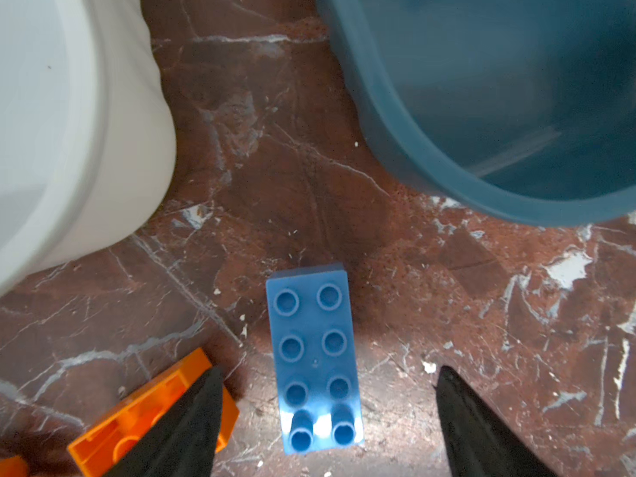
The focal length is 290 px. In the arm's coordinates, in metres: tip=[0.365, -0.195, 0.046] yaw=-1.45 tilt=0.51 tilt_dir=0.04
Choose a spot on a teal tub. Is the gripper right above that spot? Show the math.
Teal tub: at (409, 159)
Where the gripper would land: (324, 361)
Gap right in the picture: about 0.018 m
Gap up in the picture: about 0.062 m
Picture right, in the arm's axes = (cos(yaw), sin(yaw)) = (cos(-1.45), sin(-1.45)) = (0.121, -0.993)
Picture up, in the arm's axes = (-sin(yaw), cos(yaw)) = (0.993, 0.121)
Move = gap right * picture right + gap up * picture up = 0.018 * (0.121, -0.993) + 0.062 * (0.993, 0.121) = (0.064, -0.010) m
Target = tip + move = (0.365, -0.195) + (0.064, -0.010) = (0.429, -0.205) m
Distance to move = sqrt(0.064^2 + (-0.010)^2) = 0.065 m
Lined up (within 0.02 m)? 0.065 >= 0.02, so no
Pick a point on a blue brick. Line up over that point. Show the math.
Blue brick: at (310, 320)
Where the gripper would land: (324, 361)
Gap right in the picture: about -0.006 m
Gap up in the picture: about 0.015 m
Picture right, in the arm's axes = (cos(yaw), sin(yaw)) = (cos(-1.45), sin(-1.45)) = (0.121, -0.993)
Picture up, in the arm's axes = (-sin(yaw), cos(yaw)) = (0.993, 0.121)
Move = gap right * picture right + gap up * picture up = -0.006 * (0.121, -0.993) + 0.015 * (0.993, 0.121) = (0.014, 0.008) m
Target = tip + move = (0.365, -0.195) + (0.014, 0.008) = (0.379, -0.187) m
Distance to move = sqrt(0.014^2 + 0.008^2) = 0.016 m
Already lined up (within 0.02 m)? 0.016 < 0.02, so yes
